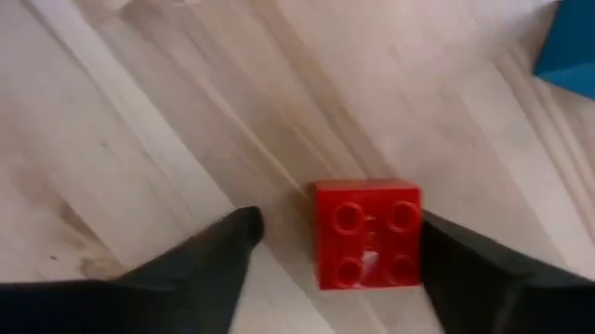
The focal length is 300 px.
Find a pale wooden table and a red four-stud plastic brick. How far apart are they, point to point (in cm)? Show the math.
Pale wooden table: pixel (139, 121), depth ≈ 9.3 cm
Red four-stud plastic brick: pixel (367, 232), depth ≈ 8.5 cm
Difference in the image plane ≈ 7.6 cm
Depth difference = 9.3 - 8.5 = 0.8 cm
Distance = √(difference in the image plane² + depth difference²) = √(7.6² + 0.8²) = 7.6 cm
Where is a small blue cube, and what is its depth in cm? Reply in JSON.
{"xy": [567, 51], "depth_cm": 9.4}
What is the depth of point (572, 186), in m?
0.107
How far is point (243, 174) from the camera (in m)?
0.097
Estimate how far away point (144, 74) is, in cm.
9.1
